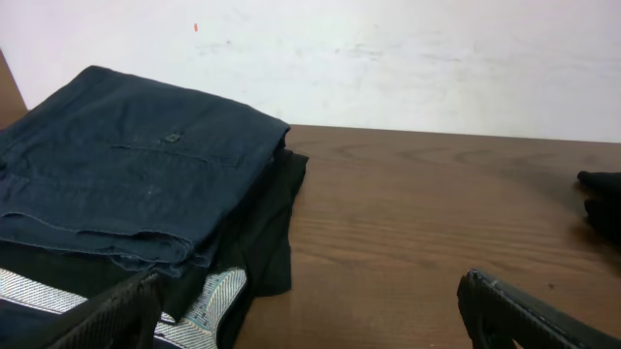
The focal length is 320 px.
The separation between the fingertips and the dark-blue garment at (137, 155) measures 0.238 m.
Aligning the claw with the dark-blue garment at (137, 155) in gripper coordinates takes 0.152 m left and 0.032 m down.
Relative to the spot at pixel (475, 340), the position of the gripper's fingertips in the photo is higher.
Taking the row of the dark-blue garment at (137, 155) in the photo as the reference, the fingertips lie below it.
